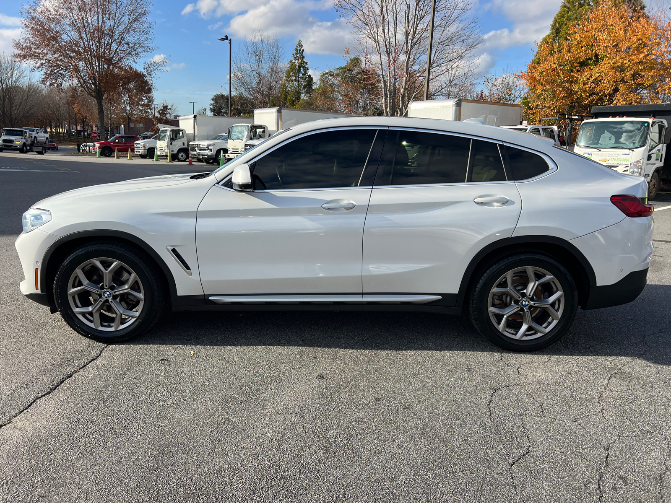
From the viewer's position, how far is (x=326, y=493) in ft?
7.11

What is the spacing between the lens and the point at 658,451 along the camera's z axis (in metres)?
2.48

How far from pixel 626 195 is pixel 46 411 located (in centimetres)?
406

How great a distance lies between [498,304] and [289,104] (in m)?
44.5

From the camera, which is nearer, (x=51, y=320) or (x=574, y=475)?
(x=574, y=475)

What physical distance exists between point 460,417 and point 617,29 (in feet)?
77.5

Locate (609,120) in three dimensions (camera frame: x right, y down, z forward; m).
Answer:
(7.90, -3.79, 13.68)

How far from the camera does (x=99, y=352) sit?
3.53 meters

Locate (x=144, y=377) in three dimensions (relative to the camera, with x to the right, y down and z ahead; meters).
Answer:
(-1.28, 0.84, 3.18)

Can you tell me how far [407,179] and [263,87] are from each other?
42368mm

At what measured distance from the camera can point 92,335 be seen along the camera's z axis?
3.64 m

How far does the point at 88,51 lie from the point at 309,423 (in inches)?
1795

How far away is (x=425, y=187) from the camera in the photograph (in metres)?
3.47

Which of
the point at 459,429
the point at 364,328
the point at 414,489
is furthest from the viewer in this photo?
the point at 364,328

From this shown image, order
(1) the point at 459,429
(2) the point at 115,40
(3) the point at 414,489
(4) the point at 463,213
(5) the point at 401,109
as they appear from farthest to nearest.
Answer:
(2) the point at 115,40 → (5) the point at 401,109 → (4) the point at 463,213 → (1) the point at 459,429 → (3) the point at 414,489

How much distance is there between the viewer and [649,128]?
12.9 meters

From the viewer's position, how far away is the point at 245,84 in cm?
4272

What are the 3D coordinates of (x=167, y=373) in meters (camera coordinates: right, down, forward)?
(-1.14, 0.83, 3.23)

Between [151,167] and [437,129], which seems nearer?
[437,129]

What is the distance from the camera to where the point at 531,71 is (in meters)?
22.8

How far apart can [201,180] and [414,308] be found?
1.89m

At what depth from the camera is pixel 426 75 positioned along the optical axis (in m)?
19.9

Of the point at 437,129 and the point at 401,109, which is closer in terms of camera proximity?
the point at 437,129
